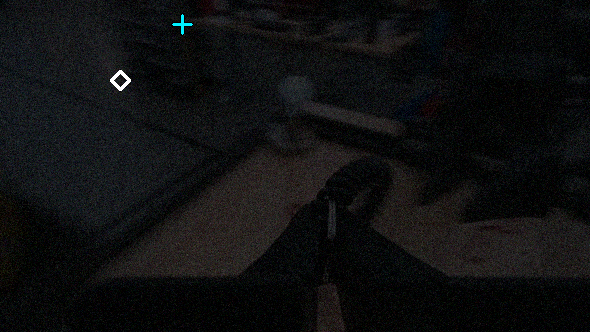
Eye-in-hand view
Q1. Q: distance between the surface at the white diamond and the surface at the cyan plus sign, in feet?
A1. Approximately 4.3 feet

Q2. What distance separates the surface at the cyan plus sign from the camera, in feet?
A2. Approximately 8.0 feet

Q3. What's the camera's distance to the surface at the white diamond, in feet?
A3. Approximately 10.6 feet

